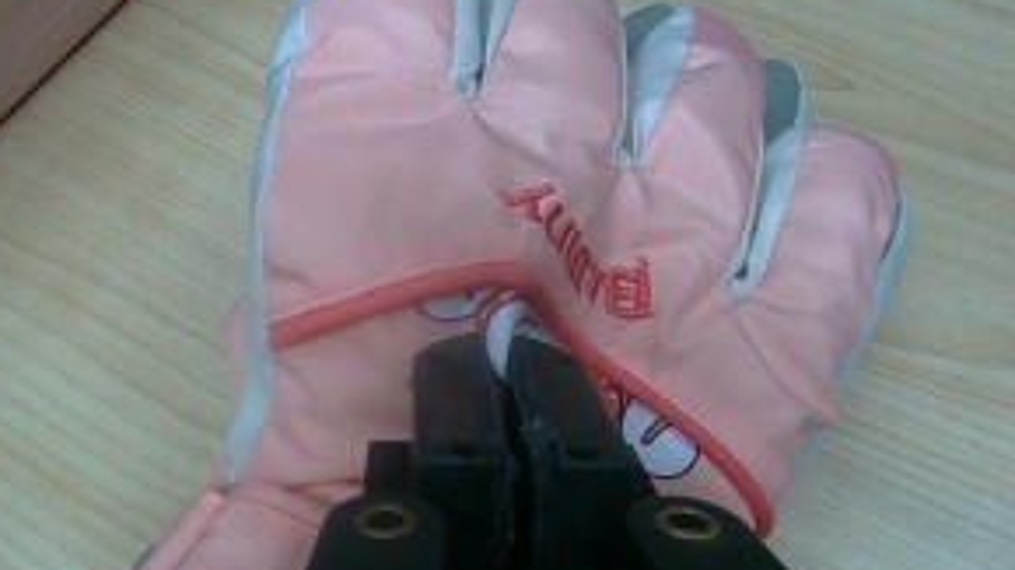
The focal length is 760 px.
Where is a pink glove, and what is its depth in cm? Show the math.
Position in the image: (547, 169)
Edge pixels: (252, 254), (822, 425)
Apparent span = √((822 - 252)² + (425 - 254)²) = 595 px
Actual span ≈ 9.8 cm
Depth = focal length · actual span / apparent span = 760 · 9.8 / 595 = 12.5 cm
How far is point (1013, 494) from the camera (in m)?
0.164
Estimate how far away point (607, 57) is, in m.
0.142
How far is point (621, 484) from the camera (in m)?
0.077
